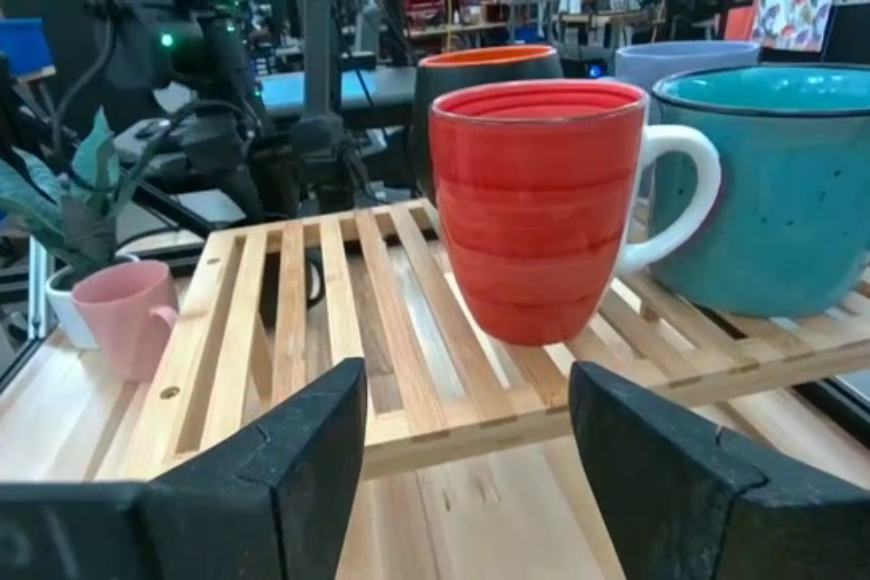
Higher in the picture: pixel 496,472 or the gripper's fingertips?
In the picture, the gripper's fingertips appear higher than pixel 496,472.
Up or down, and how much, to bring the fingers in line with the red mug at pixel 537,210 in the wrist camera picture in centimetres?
A correction of 1.6 centimetres up.
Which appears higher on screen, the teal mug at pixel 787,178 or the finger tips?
In the photo, the teal mug at pixel 787,178 appears higher than the finger tips.
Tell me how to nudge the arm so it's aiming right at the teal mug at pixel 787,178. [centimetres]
13.8 centimetres right and 2.7 centimetres up to line up with the teal mug at pixel 787,178.
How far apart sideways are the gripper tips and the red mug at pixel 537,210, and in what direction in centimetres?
My estimate is 3.2 centimetres right.
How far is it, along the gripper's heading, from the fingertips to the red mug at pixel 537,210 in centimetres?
About 10.3 centimetres.
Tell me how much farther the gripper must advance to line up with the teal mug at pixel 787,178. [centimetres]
It's 12.1 centimetres.
